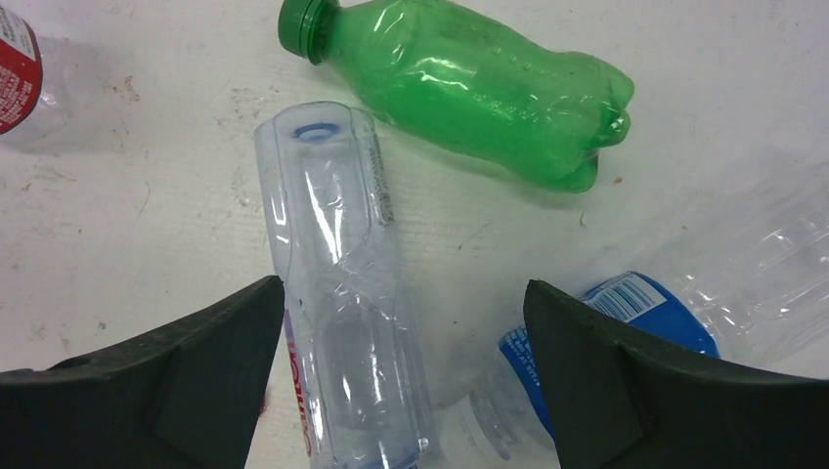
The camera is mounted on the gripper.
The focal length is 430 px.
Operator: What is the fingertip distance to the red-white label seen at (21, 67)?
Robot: 20.9 cm.
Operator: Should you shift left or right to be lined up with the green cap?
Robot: Left.
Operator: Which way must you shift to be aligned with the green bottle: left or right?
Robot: Right.
